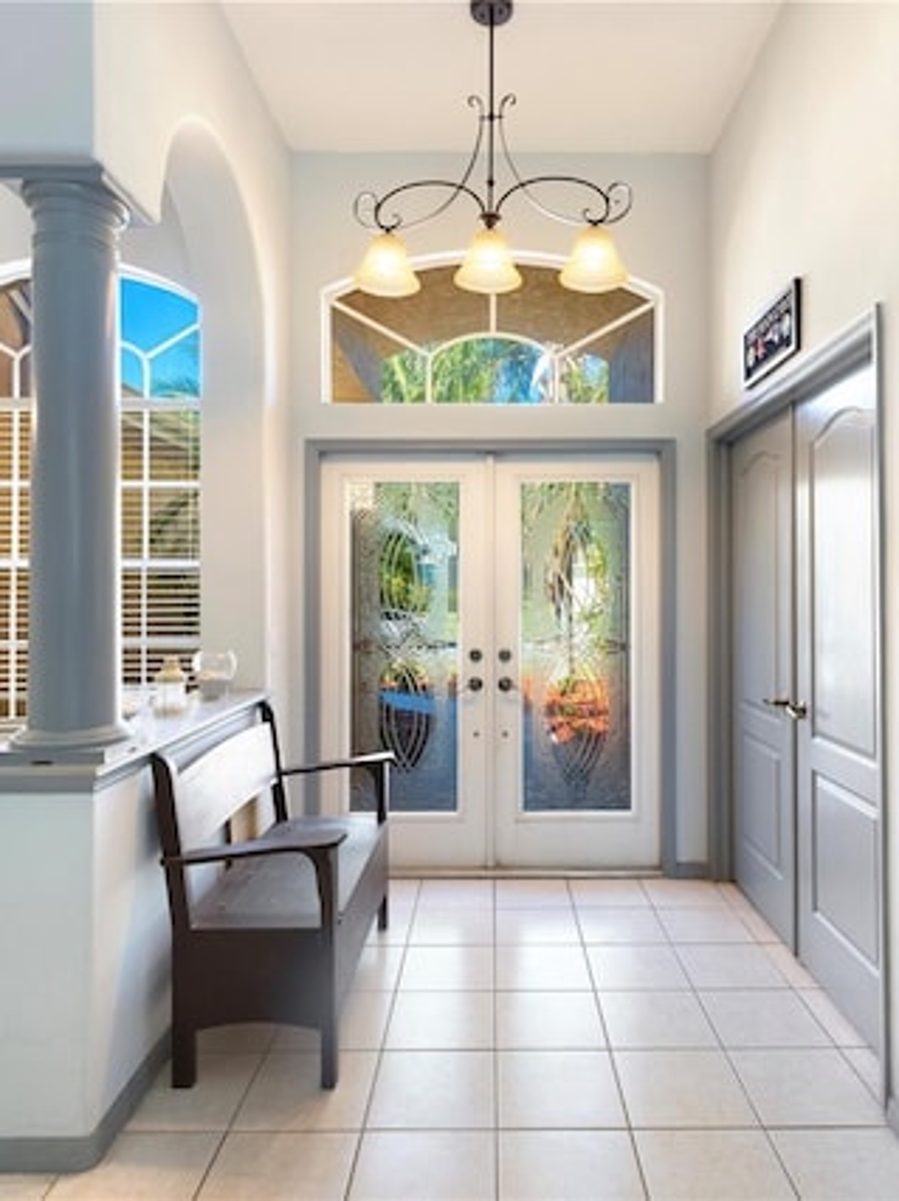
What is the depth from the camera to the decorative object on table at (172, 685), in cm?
306.8
